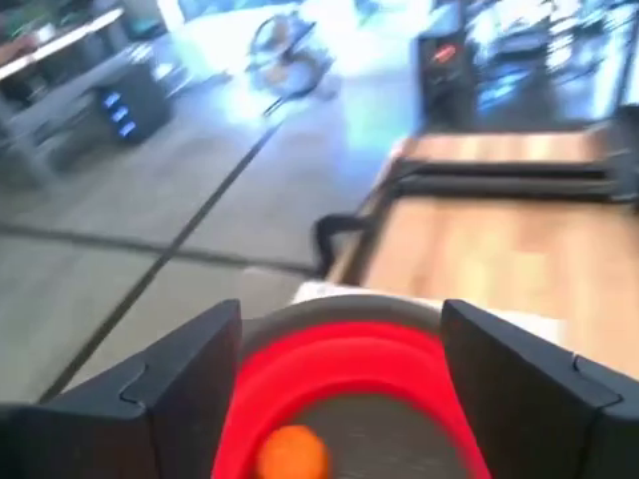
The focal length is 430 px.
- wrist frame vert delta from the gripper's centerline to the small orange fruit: Down: 14.5 cm.
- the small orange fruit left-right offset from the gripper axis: Left: 2.0 cm.
